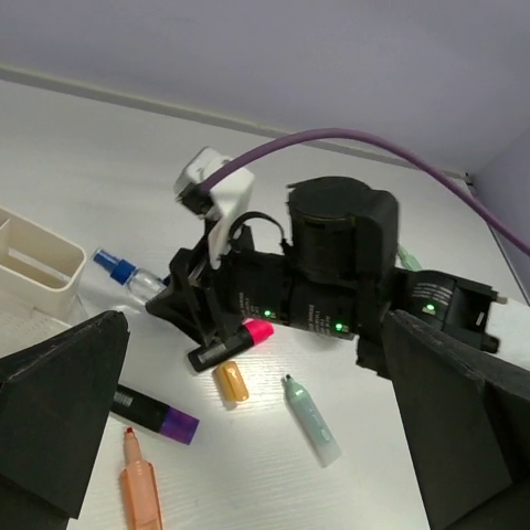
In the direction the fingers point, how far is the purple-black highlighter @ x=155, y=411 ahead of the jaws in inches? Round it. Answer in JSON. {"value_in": 3}
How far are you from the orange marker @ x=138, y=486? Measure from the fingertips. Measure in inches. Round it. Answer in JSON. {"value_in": 11}
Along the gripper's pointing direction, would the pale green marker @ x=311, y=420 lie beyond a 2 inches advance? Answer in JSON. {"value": true}
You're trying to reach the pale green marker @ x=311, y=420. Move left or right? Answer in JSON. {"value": "right"}
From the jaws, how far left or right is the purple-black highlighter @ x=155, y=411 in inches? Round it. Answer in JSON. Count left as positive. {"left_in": 4}
